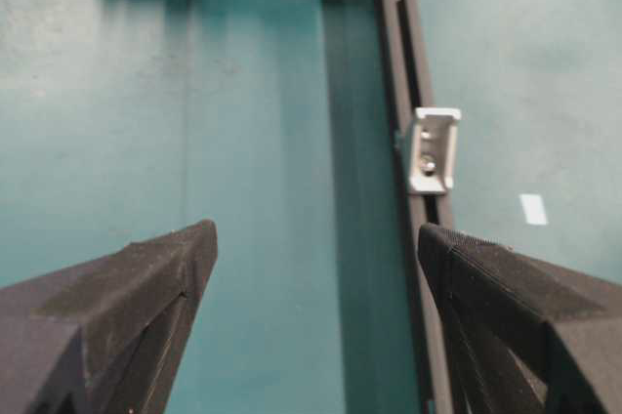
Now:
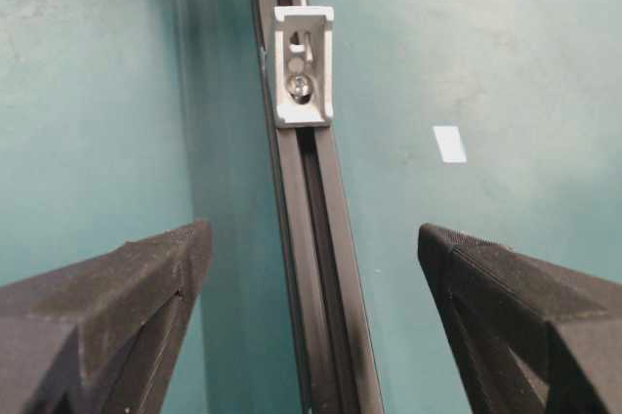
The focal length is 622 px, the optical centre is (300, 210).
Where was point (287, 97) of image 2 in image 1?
[418, 171]
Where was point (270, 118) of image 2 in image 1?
[400, 185]
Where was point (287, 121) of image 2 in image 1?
[417, 189]
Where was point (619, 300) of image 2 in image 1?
on the gripper
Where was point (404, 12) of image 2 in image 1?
[499, 99]
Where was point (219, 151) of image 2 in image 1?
[354, 205]
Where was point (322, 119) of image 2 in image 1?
[443, 189]
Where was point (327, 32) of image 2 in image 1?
[453, 127]
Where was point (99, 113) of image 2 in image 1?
[265, 170]
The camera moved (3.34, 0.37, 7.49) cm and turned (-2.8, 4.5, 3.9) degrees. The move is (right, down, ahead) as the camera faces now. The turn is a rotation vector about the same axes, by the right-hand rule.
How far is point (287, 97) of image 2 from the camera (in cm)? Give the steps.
In image 1: (418, 171)
Lens distortion: small
With the camera's turn undone = (418, 171) rotated by (2.8, -4.5, -3.9) degrees = (365, 135)
Parallax in x = 365 - 287 = 78 px
Pixels from centre = 365 - 300 = 65 px
Depth = (focal length * move right - pixels from centre * move ahead) / parallax = (622 * 3.34 - 65 * 7.49) / 78 = (2077.48 - 486.85) / 78 = 1590.63 / 78 = 20.4 cm
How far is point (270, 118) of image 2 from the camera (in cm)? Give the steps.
In image 1: (400, 185)
Lens distortion: small
With the camera's turn undone = (400, 185) rotated by (2.8, -4.5, -3.9) degrees = (348, 150)
Parallax in x = 348 - 270 = 78 px
Pixels from centre = 348 - 300 = 48 px
Depth = (focal length * move right - pixels from centre * move ahead) / parallax = (622 * 3.34 - 48 * 7.49) / 78 = (2077.48 - 359.52) / 78 = 1717.96 / 78 = 22.0 cm
